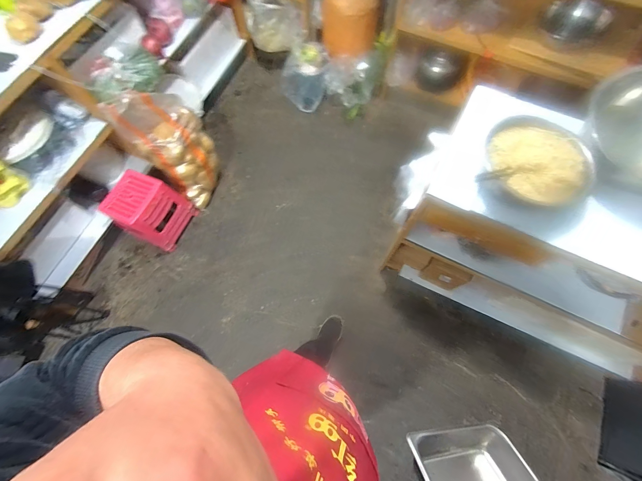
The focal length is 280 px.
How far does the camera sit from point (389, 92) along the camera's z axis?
1.763m

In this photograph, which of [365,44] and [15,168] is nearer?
[15,168]

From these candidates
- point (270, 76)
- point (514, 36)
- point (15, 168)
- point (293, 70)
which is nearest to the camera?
point (15, 168)

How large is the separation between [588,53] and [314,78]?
1.330 m

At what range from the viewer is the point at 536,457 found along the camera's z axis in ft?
3.997

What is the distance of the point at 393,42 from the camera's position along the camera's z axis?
1.545 metres

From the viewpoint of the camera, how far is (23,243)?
114.7 centimetres

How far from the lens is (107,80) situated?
1.230 metres

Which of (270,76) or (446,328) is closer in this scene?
(446,328)

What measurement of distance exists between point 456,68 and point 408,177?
3.458ft

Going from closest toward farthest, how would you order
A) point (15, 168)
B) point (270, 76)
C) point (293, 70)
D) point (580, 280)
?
point (580, 280) → point (15, 168) → point (293, 70) → point (270, 76)

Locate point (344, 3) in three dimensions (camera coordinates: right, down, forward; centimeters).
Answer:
(13.3, -131.6, 157.9)

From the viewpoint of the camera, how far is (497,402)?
1277 mm

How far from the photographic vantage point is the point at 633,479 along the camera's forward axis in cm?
114.6

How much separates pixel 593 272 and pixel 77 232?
2.074 metres

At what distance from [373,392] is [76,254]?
1549 millimetres

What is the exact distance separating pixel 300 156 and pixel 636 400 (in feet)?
6.354

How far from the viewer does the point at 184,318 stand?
4.655 feet

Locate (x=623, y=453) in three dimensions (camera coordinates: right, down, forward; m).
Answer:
(1.281, 0.900, 1.203)

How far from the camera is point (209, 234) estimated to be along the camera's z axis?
5.095ft

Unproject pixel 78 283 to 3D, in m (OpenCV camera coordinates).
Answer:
(-1.241, 0.218, 1.451)

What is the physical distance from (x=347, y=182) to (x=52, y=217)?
4.727ft

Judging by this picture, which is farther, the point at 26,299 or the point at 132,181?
the point at 132,181
